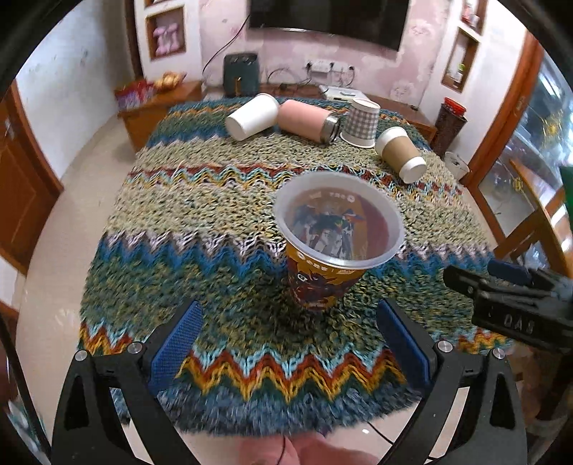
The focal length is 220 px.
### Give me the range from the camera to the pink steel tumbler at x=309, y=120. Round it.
Roughly 33cm

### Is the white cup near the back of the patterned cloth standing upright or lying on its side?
The white cup is lying on its side.

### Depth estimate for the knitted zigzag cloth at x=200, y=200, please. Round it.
Roughly 28cm

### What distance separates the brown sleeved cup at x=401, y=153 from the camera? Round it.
Roughly 30cm

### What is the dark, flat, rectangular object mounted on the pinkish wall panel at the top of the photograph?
It appears to be a wall-mounted television screen.

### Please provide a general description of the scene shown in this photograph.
The photograph shows a room in which a surface is covered by a multicoloured zigzag-patterned cloth with several cups on it. Dark gripper fingers with blue pads extend from the bottom edge, and another dark robotic arm is visible at the right. Wooden furniture, a wall-mounted screen and a pinkish wall panel appear in the background.

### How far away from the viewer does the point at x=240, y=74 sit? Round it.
Roughly 100cm

